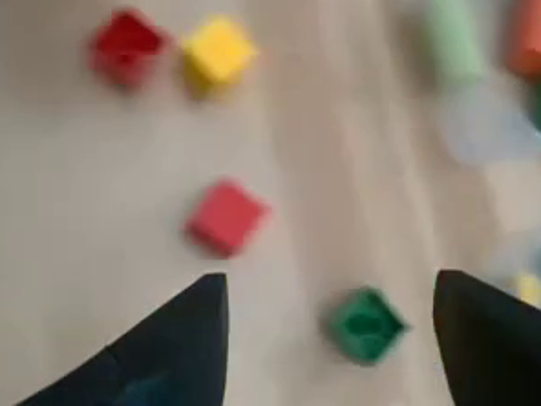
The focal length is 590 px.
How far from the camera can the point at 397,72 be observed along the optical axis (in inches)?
15.29

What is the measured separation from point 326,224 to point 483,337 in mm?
268

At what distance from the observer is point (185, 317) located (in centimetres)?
8.5

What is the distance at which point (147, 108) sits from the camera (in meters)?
0.334

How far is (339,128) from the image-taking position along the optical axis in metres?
0.368

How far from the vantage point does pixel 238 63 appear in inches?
12.70

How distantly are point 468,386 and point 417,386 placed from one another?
0.278 meters

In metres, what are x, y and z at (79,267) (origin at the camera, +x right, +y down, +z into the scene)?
(-0.099, 0.034, 0.307)

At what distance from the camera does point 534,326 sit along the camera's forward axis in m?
0.081

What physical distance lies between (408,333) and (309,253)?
0.255 feet

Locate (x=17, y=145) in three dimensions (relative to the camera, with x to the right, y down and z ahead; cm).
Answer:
(-13.2, -3.0, 31.0)

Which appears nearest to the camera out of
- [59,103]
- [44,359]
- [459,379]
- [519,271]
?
[459,379]

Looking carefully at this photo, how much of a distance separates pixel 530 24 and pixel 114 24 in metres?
0.272

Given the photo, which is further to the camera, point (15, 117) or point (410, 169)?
point (410, 169)

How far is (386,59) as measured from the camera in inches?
15.25

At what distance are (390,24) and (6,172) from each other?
0.254 meters

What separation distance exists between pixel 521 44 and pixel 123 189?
27.8 centimetres

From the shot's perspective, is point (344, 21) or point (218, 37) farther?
point (344, 21)

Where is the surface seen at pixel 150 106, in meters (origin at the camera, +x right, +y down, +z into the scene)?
(-0.067, -0.054, 0.335)

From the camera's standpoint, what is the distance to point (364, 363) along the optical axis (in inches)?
12.73

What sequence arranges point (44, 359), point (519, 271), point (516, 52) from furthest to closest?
point (516, 52), point (519, 271), point (44, 359)

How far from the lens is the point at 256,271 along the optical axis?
0.335 meters

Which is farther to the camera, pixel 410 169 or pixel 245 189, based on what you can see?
pixel 410 169
